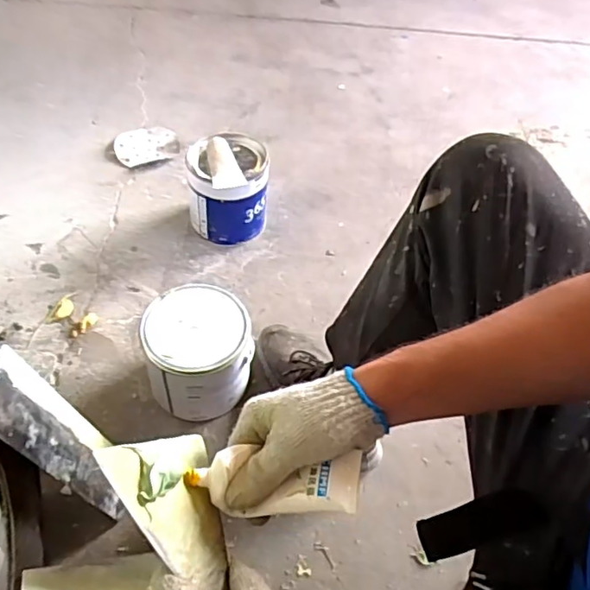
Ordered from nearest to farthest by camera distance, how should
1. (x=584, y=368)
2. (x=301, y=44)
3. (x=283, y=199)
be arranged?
1. (x=584, y=368)
2. (x=283, y=199)
3. (x=301, y=44)

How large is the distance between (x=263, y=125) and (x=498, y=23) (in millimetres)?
926

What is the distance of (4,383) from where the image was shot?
0.57 metres

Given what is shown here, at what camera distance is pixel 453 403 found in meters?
0.41

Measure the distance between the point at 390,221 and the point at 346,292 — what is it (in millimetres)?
217

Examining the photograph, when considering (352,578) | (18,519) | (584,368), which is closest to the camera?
(584,368)

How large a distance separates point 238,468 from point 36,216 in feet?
2.98

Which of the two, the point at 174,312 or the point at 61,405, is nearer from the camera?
the point at 61,405

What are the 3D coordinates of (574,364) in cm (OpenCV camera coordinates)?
(18.9, 4.7, 38.1)

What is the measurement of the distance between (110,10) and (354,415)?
168.4 centimetres

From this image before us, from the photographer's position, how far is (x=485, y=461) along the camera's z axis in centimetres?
45.5

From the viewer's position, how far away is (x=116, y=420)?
33.53 inches

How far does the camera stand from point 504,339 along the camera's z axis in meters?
0.39

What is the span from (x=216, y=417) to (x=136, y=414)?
0.407ft

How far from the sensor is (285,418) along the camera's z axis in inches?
15.38

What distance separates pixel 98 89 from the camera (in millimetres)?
1392

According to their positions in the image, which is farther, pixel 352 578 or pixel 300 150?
pixel 300 150

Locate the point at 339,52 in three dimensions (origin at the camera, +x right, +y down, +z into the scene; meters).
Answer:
(0.123, -0.679, 1.585)

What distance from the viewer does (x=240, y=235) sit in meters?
1.08

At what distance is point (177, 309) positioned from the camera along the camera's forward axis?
2.643 ft

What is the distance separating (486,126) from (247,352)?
3.118 ft

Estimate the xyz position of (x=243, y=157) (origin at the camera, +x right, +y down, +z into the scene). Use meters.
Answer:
(-0.096, -0.254, 1.039)

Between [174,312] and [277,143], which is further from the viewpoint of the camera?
[277,143]
